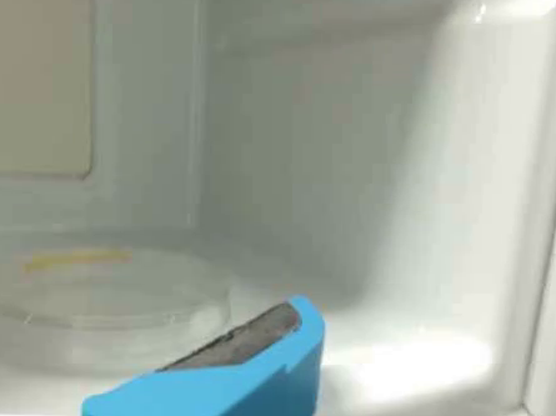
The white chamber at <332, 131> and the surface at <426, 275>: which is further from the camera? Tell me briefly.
the white chamber at <332, 131>
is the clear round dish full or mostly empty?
it's mostly empty, with just a yellowish streak showing on it.
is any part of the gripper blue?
yes, it is
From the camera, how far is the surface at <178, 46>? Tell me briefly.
The depth is 392mm.
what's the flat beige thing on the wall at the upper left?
it's a plain beige panel with a rounded corner, set into the wall.
